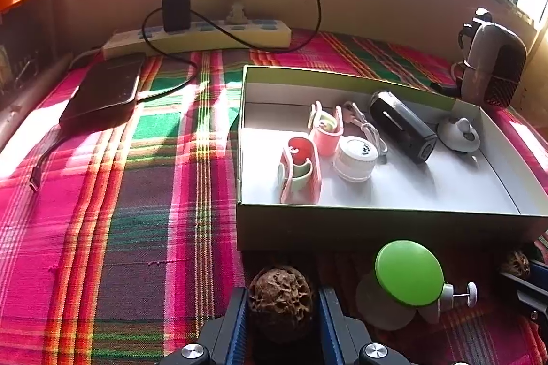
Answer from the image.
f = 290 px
I'm curious how wide the brown ball located at [281, 296] is. I need it in cm. Just the number.
2.5
So how far away from us is the brown ball located at [281, 296] in this picture? I need it in cm. Just the number.
10.9
What's the z-distance of the power strip from the camera? I need it in cm. Just the number.
32.0
So how far away from us is the plaid cloth in this picture? I need it in cm. Just the number.
13.2
